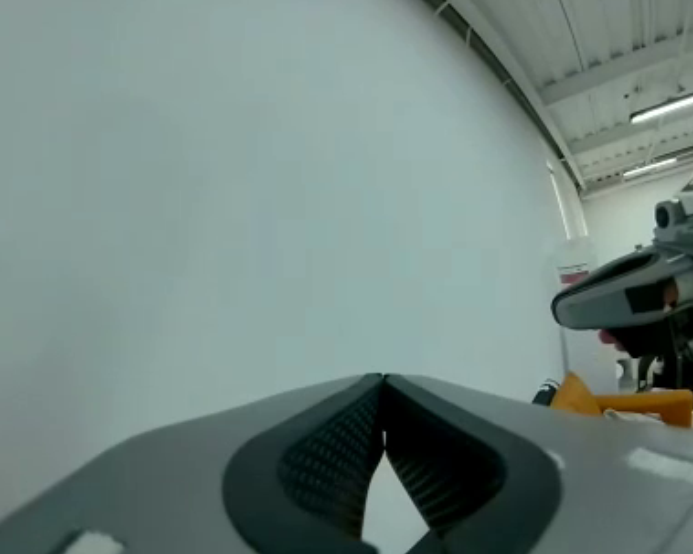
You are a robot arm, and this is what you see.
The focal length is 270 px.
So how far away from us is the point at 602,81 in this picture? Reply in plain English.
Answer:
About 151.8 centimetres.
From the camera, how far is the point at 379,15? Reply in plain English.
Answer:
It's 78.2 centimetres away.
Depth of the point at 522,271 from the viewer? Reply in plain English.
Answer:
I'd estimate 114.7 centimetres.
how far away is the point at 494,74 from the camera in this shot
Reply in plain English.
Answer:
About 171.6 centimetres from the camera.
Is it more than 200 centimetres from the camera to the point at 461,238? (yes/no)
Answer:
no
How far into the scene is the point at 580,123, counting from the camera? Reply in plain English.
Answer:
255.3 centimetres or so.
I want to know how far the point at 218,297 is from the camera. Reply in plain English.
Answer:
Maybe 37.7 centimetres.
